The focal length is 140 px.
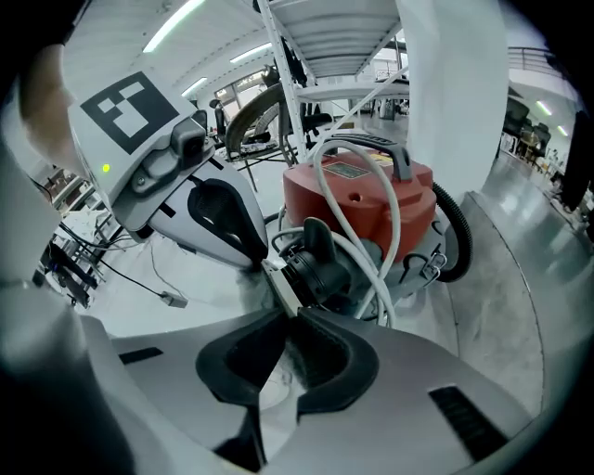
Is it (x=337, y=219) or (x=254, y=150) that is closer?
(x=337, y=219)

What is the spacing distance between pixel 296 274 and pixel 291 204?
0.104 meters

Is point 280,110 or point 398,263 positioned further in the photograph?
point 280,110

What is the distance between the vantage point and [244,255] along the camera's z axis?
0.441ft

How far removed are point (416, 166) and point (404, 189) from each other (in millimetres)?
116

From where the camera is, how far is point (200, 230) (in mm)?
110

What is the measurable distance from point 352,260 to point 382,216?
0.053 metres

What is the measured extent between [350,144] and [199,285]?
0.862m

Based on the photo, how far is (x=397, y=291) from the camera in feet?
0.550

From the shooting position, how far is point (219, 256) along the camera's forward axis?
4.66 inches

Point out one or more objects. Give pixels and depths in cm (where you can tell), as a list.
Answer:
- black round fitting [319, 263]: 13.5 cm
- white cord [395, 223]
- red vacuum cleaner [357, 200]: 13.6 cm

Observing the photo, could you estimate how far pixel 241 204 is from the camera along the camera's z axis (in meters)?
0.143

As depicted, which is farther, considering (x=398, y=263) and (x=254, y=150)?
(x=254, y=150)

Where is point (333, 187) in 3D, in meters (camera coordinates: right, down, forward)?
(0.042, -0.056, 0.148)

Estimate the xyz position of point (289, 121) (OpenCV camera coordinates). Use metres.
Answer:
(-0.033, -0.622, 0.619)

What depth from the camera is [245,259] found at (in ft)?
0.442

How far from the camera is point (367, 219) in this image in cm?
12.8

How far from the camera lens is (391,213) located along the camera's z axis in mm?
112
